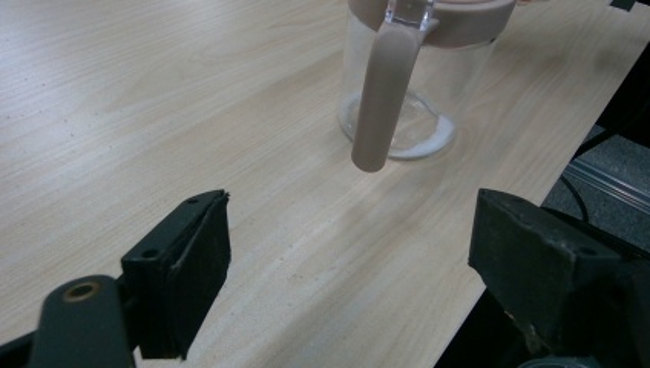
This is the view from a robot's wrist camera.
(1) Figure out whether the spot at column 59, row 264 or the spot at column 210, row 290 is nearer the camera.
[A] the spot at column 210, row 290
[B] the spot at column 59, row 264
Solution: A
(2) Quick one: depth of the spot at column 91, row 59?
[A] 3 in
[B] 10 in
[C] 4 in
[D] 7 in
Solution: B
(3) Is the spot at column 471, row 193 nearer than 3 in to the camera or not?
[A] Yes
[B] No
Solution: B
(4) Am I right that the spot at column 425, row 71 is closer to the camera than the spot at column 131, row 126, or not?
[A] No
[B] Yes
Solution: B
